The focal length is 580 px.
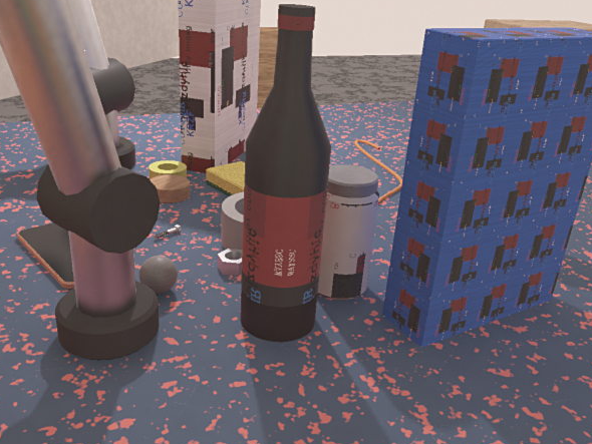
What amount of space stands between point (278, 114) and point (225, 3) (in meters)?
0.461

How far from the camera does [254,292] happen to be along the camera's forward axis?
0.543m

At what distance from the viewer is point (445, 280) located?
539 mm

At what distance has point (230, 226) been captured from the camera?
2.281 feet

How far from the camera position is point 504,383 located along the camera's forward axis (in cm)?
52.4

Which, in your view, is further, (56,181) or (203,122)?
(203,122)

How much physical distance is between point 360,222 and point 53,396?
1.046 feet

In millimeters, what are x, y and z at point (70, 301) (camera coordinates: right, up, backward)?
(-207, -73, -536)

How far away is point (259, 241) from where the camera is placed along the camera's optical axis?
1.698ft

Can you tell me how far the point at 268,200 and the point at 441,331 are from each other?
0.221 m

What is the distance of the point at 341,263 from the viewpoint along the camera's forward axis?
605mm

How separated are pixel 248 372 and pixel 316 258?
11.9 centimetres

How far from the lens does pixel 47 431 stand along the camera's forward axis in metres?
0.440

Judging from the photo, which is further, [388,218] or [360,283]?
[388,218]

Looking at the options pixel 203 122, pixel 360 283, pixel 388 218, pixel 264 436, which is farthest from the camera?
pixel 203 122

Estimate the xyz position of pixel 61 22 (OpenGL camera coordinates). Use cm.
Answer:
(-15.9, 13.6, -39.4)

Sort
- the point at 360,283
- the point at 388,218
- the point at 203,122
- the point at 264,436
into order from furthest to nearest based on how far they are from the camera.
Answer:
the point at 203,122, the point at 388,218, the point at 360,283, the point at 264,436

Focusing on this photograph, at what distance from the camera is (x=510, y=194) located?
0.538 metres

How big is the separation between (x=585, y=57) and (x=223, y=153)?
0.588 metres

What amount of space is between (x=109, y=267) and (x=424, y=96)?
1.010 feet

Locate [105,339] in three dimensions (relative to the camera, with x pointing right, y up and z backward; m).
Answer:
(-0.165, -0.102, -0.504)

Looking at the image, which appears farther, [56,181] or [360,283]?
[360,283]

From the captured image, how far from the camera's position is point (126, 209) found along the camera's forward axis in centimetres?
47.5
